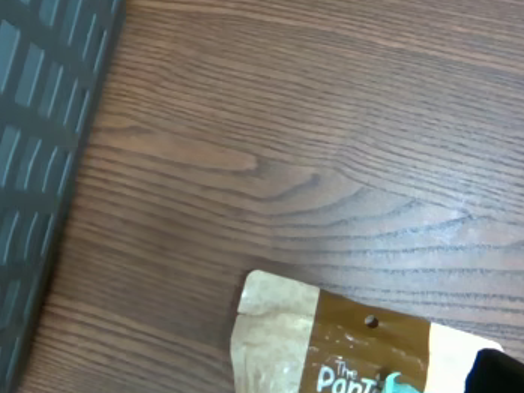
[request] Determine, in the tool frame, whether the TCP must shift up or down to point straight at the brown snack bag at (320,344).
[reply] Move down.
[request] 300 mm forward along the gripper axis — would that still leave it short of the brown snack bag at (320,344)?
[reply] No
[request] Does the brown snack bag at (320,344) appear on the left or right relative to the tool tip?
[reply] Easy: right.
